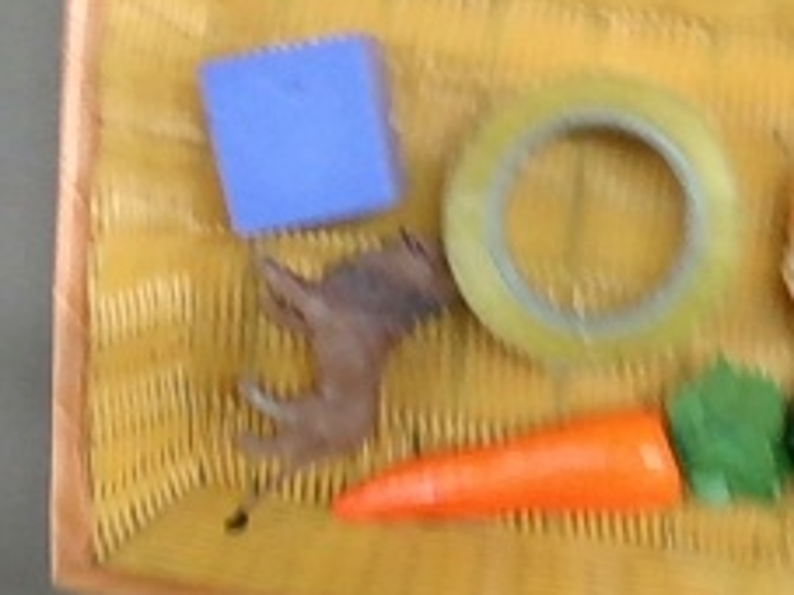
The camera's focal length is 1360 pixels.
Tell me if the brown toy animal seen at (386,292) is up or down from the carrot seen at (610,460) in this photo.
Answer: up
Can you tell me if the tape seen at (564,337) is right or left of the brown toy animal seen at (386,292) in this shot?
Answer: right
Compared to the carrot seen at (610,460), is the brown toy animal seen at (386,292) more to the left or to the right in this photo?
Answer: left
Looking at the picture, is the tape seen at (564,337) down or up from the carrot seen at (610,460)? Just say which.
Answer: up
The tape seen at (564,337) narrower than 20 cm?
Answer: yes
